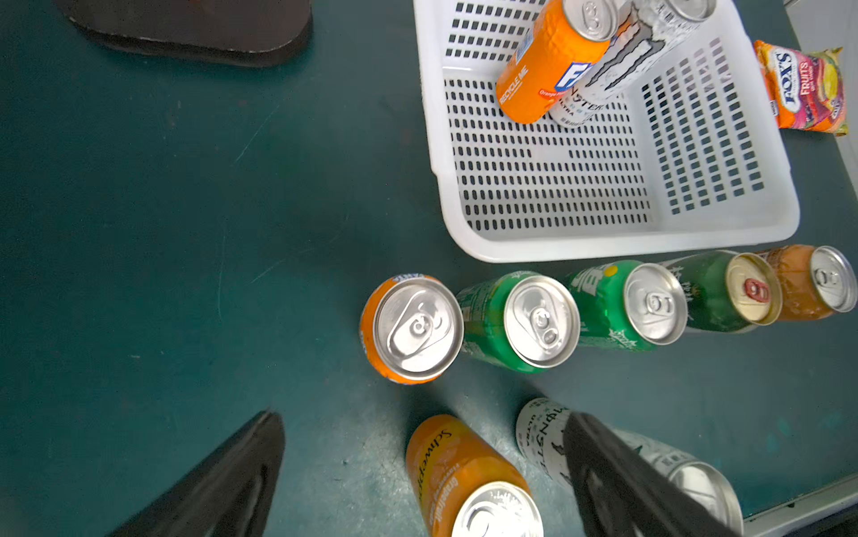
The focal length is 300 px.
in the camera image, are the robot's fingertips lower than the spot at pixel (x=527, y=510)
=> no
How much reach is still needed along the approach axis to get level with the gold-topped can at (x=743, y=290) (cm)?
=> 13.8
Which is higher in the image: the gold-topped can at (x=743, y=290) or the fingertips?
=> the gold-topped can at (x=743, y=290)
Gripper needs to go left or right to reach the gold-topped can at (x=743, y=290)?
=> right
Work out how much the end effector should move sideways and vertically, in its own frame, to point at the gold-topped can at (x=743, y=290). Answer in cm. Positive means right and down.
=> (25.1, 3.8)
